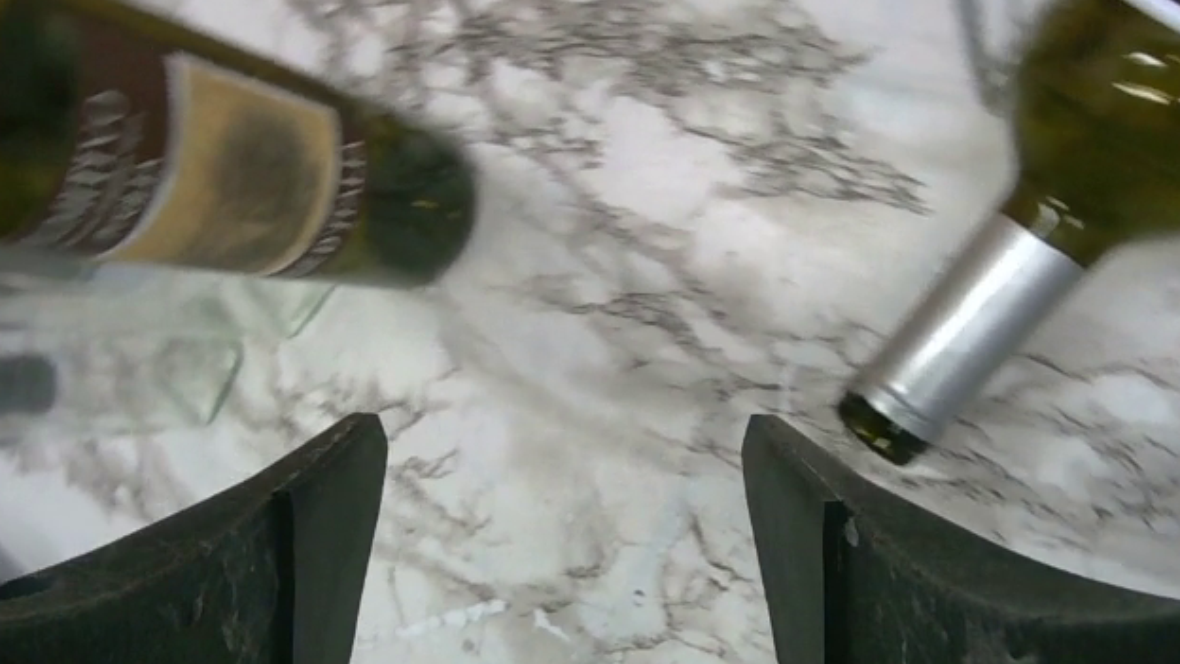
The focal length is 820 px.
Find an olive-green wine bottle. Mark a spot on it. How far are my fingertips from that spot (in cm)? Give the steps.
Where the fingertips would meet: pixel (567, 431), depth ≈ 14.9 cm
Olive-green wine bottle: pixel (21, 114), depth ≈ 18.7 cm
Ahead = object depth − fingertip depth = 18.7 − 14.9 = 3.8 cm
Right of the fingertips ≈ -12.7 cm
Down from the fingertips ≈ -6.8 cm
Total distance = √(ahead² + right² + down²) = √(3.8² + (-12.7)² + (-6.8)²) = 14.9 cm
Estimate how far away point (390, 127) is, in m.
0.301
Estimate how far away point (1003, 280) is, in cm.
20.5
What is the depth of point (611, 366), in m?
0.316
